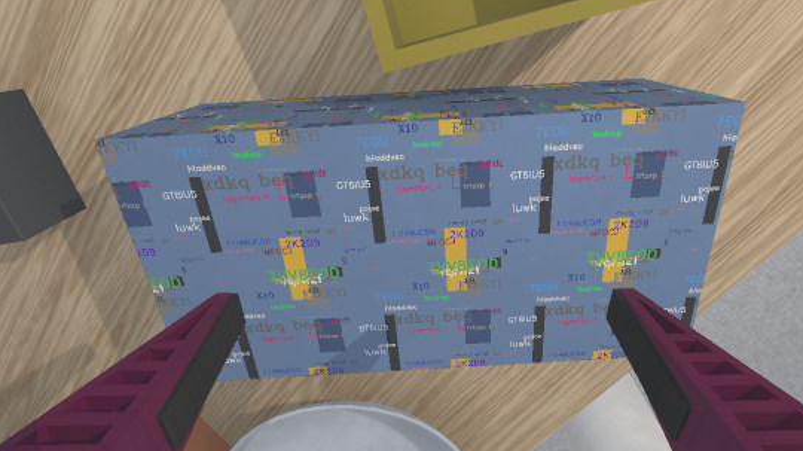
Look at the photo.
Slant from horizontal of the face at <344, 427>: 0°
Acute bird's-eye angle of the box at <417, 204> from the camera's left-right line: 5°
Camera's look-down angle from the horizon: 67°
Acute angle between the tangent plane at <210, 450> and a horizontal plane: 90°
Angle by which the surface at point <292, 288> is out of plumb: 90°
